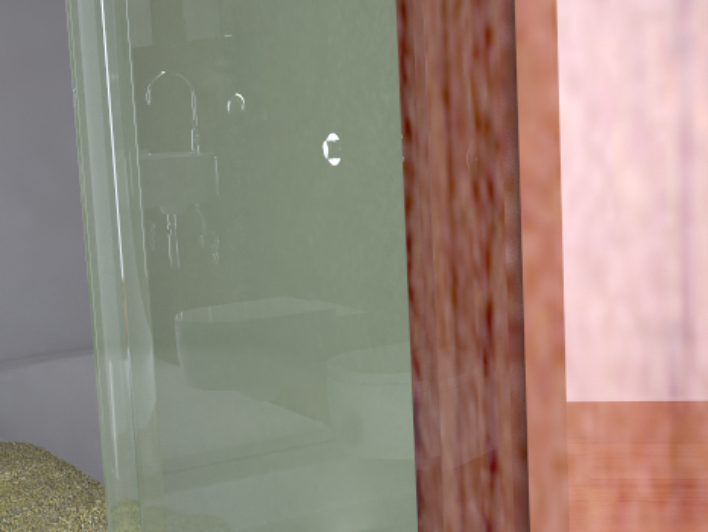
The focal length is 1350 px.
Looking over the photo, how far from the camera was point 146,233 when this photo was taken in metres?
1.36

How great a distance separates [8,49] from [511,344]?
2731 mm

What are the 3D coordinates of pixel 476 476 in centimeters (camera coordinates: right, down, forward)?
(6, 10, 65)

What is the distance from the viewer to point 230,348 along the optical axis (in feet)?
3.96

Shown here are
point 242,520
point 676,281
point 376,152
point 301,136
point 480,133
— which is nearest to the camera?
point 676,281

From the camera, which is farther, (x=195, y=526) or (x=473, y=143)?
(x=195, y=526)

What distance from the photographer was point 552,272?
21.9 inches

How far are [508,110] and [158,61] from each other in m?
0.74

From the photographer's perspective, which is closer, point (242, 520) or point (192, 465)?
point (242, 520)

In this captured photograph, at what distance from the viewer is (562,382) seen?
56cm

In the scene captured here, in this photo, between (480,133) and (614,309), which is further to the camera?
(480,133)

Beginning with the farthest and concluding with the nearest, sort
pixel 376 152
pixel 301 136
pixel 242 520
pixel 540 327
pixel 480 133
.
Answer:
pixel 242 520, pixel 301 136, pixel 376 152, pixel 480 133, pixel 540 327

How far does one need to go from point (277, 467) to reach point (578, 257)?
64 cm

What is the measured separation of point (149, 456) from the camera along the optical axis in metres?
1.42

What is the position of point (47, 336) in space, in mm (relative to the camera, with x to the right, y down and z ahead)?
(-736, 170, 3249)

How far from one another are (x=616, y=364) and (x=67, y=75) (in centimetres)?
283

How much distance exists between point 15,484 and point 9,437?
3.25 ft

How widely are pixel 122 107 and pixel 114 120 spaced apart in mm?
29

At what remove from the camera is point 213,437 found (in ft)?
4.14

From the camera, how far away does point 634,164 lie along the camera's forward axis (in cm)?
53

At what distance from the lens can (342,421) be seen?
104 centimetres

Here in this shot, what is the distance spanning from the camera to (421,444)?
75cm

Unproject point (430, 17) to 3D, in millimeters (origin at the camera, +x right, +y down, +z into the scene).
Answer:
(36, -117, 640)
